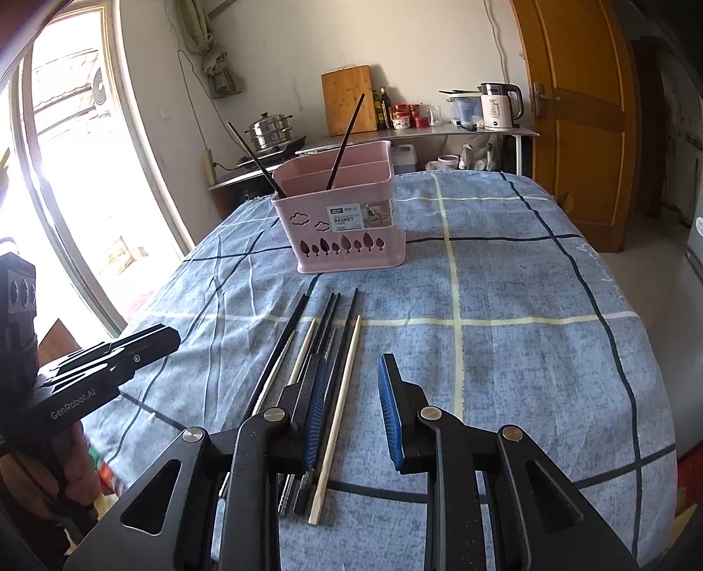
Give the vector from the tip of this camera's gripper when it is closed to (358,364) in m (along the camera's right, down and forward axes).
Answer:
(0.007, 0.025, 0.103)

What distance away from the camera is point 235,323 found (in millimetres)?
313

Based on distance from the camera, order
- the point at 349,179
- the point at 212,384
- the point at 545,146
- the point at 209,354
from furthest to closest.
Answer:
the point at 545,146 → the point at 349,179 → the point at 209,354 → the point at 212,384

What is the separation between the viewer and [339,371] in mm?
231

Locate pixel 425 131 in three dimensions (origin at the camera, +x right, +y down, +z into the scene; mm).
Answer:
(371, -806, 1121)

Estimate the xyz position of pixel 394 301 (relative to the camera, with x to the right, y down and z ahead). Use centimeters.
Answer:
(4.8, 0.7, 28.4)

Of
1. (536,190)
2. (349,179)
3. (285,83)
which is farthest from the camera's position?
(285,83)

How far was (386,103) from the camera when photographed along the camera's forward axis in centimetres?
129.2

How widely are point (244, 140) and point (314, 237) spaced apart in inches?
71.39

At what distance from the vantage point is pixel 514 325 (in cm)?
21.7

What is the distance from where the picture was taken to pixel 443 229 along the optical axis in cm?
37.2

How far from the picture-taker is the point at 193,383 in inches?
9.86

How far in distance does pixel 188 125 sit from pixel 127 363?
170.8cm

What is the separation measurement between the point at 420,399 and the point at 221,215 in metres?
1.811

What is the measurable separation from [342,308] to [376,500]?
0.197 metres

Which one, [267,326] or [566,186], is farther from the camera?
[566,186]

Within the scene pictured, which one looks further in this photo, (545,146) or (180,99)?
(180,99)

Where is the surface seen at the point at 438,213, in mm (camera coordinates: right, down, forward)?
(146, -135, 415)

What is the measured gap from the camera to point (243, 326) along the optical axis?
307 mm

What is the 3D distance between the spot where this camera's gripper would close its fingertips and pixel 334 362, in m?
0.112

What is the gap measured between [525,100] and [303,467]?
1.594 meters

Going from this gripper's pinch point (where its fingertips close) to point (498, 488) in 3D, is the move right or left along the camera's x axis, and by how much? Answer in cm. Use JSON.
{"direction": "right", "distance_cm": 4.0}

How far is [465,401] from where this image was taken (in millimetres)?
180

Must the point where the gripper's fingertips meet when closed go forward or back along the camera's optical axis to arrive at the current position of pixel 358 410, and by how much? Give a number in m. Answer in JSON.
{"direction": "forward", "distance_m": 0.069}

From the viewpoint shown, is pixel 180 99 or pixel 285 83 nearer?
pixel 180 99

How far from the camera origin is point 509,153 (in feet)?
3.884

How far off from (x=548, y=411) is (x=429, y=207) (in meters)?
0.376
